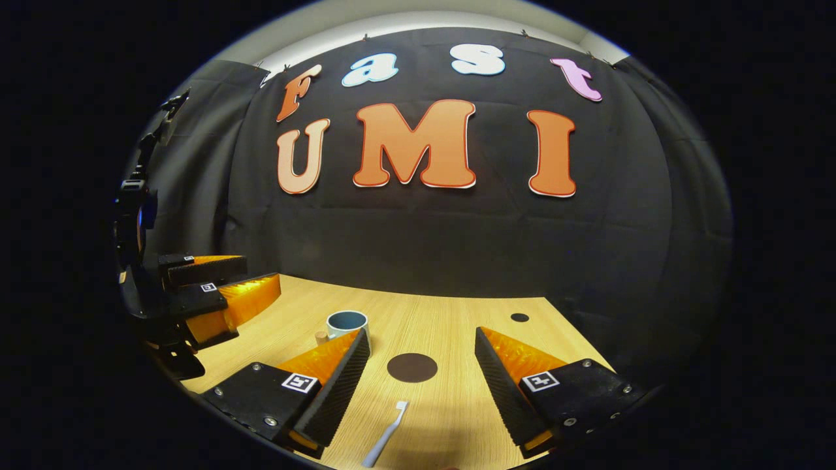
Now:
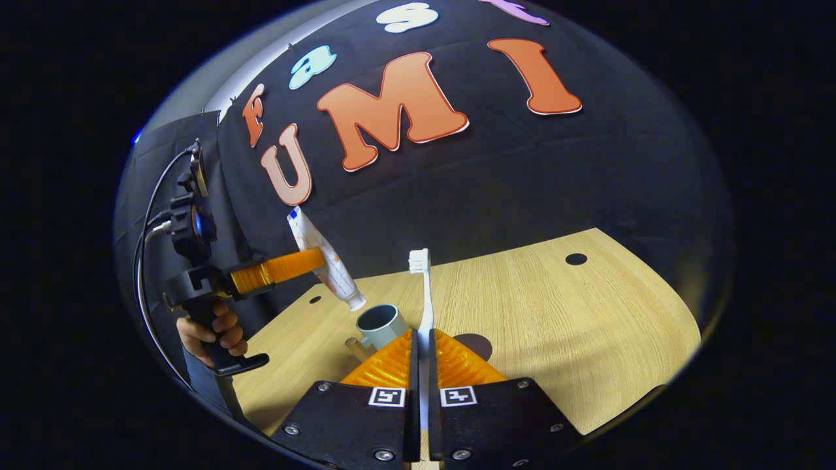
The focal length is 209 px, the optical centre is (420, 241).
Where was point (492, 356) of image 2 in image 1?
[433, 375]
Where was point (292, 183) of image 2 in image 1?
[298, 172]
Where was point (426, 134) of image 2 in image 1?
[436, 179]
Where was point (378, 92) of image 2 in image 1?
[415, 125]
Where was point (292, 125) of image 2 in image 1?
[326, 120]
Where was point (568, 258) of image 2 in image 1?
[513, 315]
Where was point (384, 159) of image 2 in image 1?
[391, 187]
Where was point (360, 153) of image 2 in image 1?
[373, 173]
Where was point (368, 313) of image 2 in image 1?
[339, 314]
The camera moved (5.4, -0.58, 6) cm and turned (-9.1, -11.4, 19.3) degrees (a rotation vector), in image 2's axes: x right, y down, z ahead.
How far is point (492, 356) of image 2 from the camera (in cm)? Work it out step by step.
Match in image 1: (433, 375)
Lens distortion: too large to triangulate
Depth by eye: about 24.1 cm
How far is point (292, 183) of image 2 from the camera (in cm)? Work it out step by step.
Match in image 1: (298, 172)
Lens distortion: too large to triangulate
Depth by eye: about 64.1 cm
